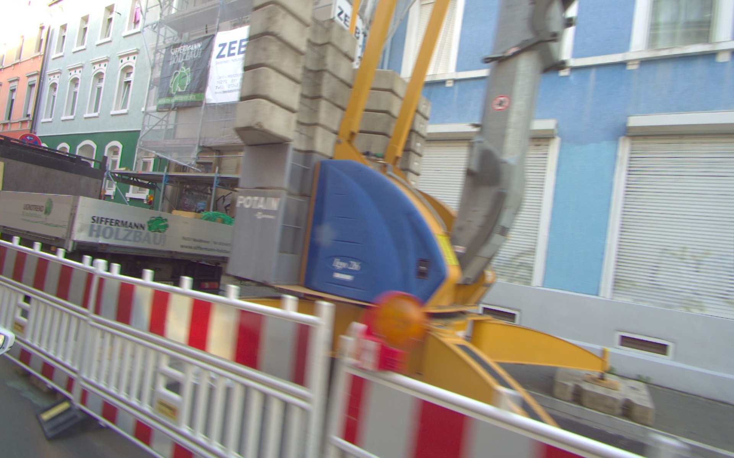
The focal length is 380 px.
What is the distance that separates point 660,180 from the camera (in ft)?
19.5

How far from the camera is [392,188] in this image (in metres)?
3.48

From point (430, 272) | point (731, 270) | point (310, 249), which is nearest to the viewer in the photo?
point (430, 272)

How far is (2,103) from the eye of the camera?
73.3 feet

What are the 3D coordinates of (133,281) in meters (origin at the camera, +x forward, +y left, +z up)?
(6.73, 4.20, -0.73)

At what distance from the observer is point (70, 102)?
17.7 m

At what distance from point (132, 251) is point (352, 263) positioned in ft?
11.2

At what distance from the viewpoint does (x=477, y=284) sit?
13.6ft

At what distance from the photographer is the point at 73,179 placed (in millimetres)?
9029

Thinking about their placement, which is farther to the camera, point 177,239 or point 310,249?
point 177,239

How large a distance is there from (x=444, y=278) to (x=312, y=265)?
139 centimetres

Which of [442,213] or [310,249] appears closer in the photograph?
[310,249]

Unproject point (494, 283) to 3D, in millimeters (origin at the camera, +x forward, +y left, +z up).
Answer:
(4220, -1403, -473)

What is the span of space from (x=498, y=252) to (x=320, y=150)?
7.09 ft

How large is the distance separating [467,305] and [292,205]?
220 centimetres

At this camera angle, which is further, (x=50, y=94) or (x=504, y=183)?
(x=50, y=94)

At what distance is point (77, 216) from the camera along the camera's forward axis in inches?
177

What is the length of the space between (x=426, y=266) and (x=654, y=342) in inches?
190

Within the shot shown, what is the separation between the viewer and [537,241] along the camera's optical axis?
6.80 m

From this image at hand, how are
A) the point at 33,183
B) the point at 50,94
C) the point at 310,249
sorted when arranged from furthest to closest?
the point at 50,94 → the point at 33,183 → the point at 310,249

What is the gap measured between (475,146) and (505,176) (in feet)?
1.25

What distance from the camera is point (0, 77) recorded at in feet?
75.6

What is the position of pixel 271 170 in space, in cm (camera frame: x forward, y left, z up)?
(389, 101, 68)
